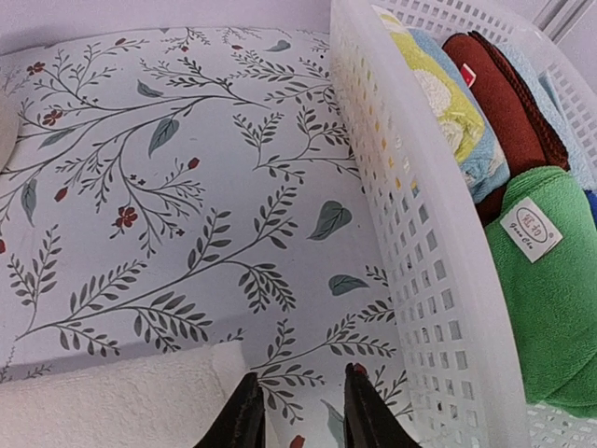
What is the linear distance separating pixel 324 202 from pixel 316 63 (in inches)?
5.42

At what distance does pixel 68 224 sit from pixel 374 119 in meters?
0.172

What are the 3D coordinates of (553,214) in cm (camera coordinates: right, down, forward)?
(14.5, -0.4, 14.2)

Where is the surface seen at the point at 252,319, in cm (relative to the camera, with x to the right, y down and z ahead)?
(-2.4, 4.8, 15.1)

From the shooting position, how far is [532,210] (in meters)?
0.149

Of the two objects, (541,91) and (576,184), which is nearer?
(576,184)

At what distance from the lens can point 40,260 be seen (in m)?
0.132

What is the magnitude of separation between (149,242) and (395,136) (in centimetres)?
13.0

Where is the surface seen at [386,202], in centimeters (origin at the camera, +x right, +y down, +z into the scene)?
(4.3, -1.0, 15.3)

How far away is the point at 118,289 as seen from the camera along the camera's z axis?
0.459 ft

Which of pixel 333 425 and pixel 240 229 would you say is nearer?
pixel 333 425

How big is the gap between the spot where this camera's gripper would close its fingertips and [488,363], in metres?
0.057

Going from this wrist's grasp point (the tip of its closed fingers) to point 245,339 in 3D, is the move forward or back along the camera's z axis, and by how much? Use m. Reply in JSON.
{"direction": "forward", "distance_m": 0.053}

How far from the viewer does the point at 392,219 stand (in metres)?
0.148

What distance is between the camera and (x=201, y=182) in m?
0.176

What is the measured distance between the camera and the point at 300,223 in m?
0.180

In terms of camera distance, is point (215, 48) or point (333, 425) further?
point (215, 48)

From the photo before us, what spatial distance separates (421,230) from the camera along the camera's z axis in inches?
4.45

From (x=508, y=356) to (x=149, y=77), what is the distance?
0.837 ft

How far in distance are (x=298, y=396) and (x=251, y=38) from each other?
0.271 metres

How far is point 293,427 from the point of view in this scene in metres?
0.133

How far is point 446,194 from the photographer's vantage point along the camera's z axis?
0.075m

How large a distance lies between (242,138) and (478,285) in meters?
0.166

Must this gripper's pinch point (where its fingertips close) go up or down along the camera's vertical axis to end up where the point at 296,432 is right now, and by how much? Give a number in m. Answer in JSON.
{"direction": "down", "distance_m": 0.050}

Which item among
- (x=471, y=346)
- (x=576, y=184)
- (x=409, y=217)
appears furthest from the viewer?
(x=576, y=184)

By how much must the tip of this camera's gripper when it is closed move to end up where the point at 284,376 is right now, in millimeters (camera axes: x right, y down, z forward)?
(-9, 23, 50)

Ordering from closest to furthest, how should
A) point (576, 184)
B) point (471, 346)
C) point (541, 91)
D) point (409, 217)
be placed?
1. point (471, 346)
2. point (409, 217)
3. point (576, 184)
4. point (541, 91)
